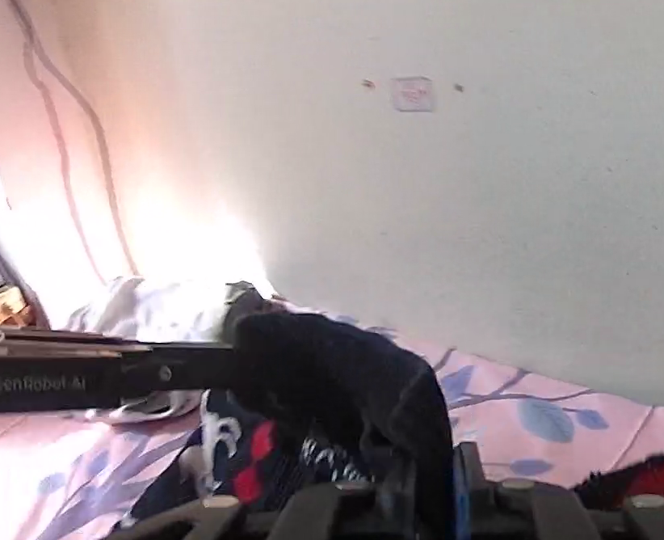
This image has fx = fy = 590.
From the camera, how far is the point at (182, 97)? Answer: around 61.8 centimetres
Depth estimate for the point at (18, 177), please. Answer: around 75.5 centimetres
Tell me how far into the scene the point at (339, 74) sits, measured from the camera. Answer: around 45.4 centimetres
